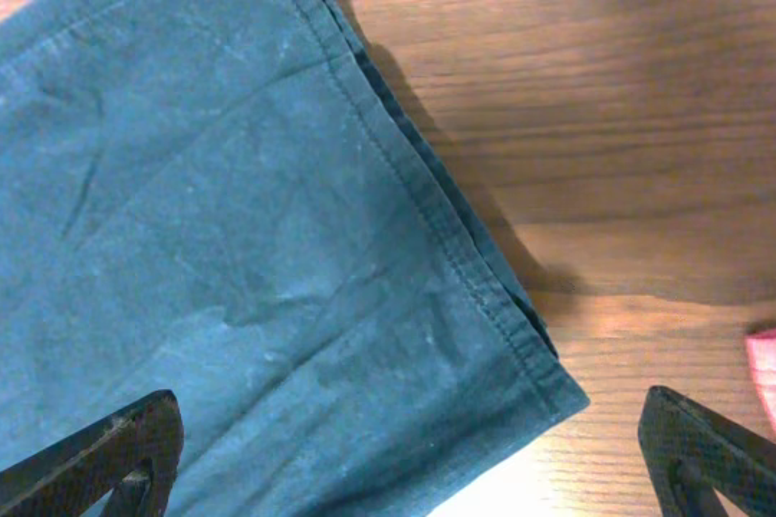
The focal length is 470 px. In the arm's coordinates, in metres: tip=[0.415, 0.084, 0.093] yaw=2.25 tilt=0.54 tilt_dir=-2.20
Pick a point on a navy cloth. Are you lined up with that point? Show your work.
Navy cloth: at (224, 249)
Going straight down, the gripper lands at: (444, 363)
Offset right in the image ≈ -0.100 m
Offset up in the image ≈ 0.048 m
Image right, in the arm's axes = (cos(yaw), sin(yaw)) = (cos(2.25), sin(2.25)) = (-0.628, 0.778)
Image up, in the arm's axes = (-sin(yaw), cos(yaw)) = (-0.778, -0.628)
Move = offset right · image right + offset up · image up = -0.100 · (-0.628, 0.778) + 0.048 · (-0.778, -0.628) = (0.025, -0.108) m
New position = tip + move = (0.415, 0.084) + (0.025, -0.108) = (0.440, -0.024) m
Length of the move = √(0.025² + (-0.108)²) = 0.111 m
Lined up (within 0.02 m)? 0.111 ≥ 0.02, so no
